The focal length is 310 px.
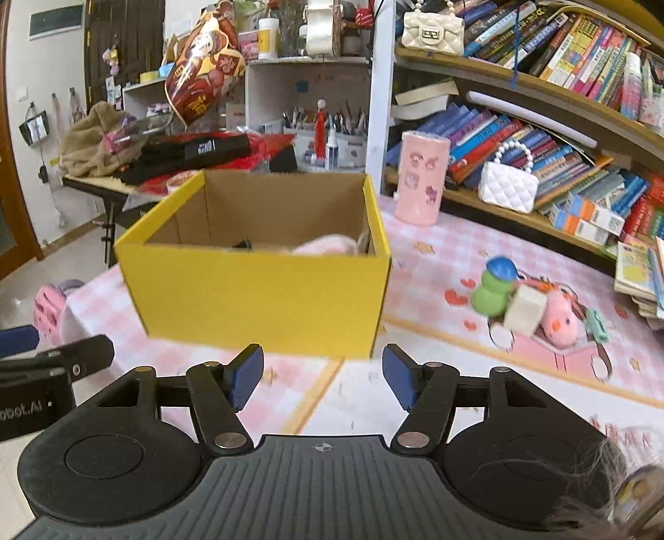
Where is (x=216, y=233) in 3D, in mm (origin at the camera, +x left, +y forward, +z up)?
(177, 452, 57)

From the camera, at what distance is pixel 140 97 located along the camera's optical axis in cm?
103.4

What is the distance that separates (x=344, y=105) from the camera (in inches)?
34.98

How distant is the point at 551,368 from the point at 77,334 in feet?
2.088

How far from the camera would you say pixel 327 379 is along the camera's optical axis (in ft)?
0.896

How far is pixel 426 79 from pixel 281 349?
26.61 inches

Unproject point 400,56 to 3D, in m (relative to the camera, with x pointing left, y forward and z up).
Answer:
(-0.149, 0.534, 0.450)

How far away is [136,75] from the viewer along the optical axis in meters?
1.227

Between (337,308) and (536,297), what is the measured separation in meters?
0.244

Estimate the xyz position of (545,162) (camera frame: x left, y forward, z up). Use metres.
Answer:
(-0.462, 0.527, 0.233)

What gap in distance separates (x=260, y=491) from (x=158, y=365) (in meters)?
0.280

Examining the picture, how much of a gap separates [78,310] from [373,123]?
0.628m

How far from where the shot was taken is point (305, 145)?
0.839 metres

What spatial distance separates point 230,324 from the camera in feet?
0.894

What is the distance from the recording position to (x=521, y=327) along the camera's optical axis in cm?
32.4

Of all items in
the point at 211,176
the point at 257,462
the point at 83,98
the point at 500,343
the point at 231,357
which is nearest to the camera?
the point at 257,462

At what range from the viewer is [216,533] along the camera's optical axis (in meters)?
0.031

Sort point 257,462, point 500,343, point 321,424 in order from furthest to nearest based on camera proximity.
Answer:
1. point 500,343
2. point 321,424
3. point 257,462

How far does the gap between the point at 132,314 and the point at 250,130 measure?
634 millimetres

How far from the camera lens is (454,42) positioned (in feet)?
1.455

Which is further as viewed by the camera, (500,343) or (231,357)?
(500,343)

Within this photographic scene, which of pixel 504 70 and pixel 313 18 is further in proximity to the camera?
pixel 313 18

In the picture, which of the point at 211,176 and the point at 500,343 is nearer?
the point at 500,343
